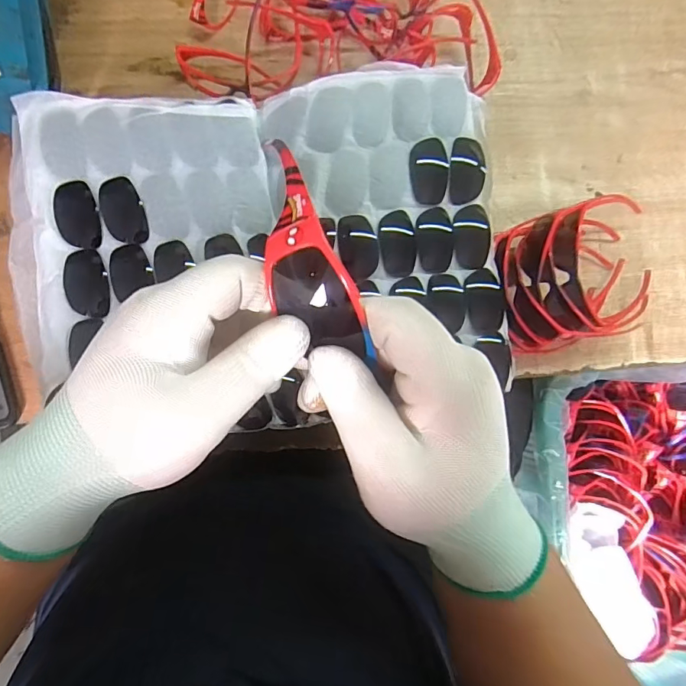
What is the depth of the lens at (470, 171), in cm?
39.1
